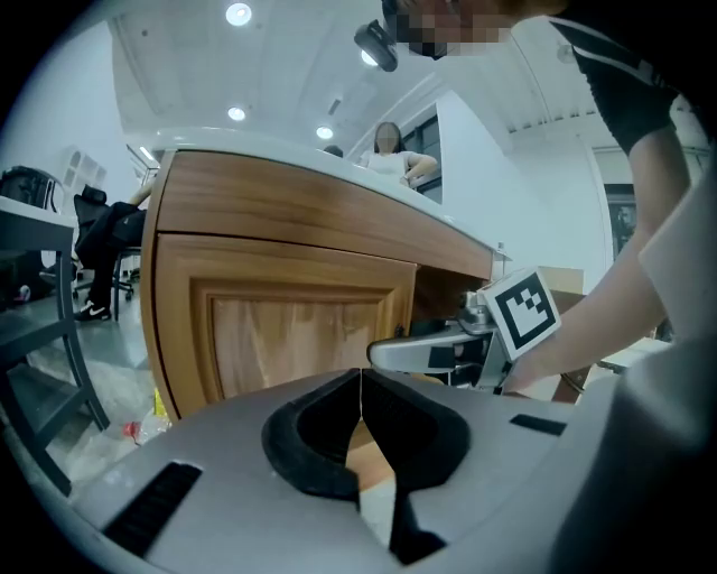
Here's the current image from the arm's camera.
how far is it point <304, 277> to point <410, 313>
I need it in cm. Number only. 14.4
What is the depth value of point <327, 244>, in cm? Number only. 15.8
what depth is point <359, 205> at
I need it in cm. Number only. 16.8
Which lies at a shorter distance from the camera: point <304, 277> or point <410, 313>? point <304, 277>
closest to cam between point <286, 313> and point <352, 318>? point <286, 313>
